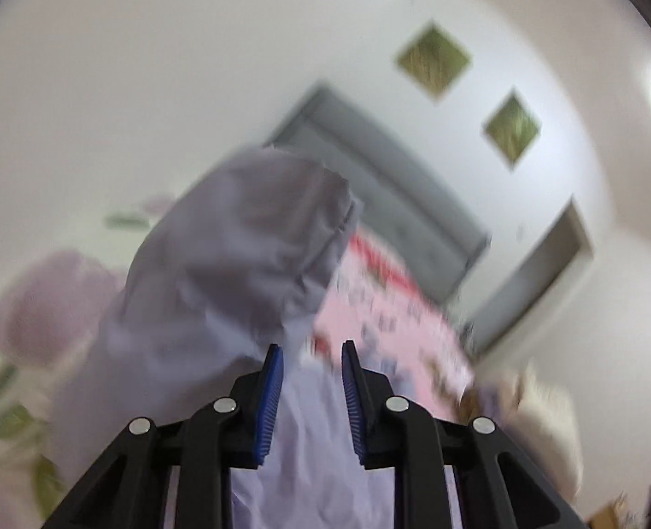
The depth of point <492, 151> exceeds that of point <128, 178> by 4.0 ft.
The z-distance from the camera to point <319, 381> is 1.2 ft.
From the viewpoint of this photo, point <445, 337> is 4.1 ft away.
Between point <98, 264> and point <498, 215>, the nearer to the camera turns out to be point <98, 264>.
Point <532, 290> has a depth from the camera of 9.9 ft.
